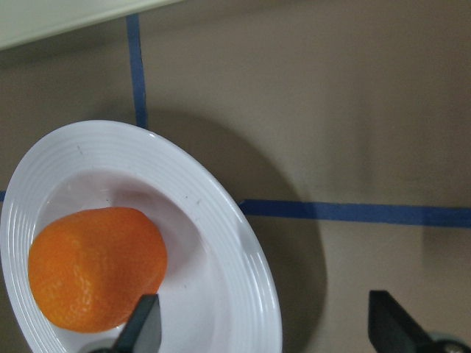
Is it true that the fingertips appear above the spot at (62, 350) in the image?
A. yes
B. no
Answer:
A.
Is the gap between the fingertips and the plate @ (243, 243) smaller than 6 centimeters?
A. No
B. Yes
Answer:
B.
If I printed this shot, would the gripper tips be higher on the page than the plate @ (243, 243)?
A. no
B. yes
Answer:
A.
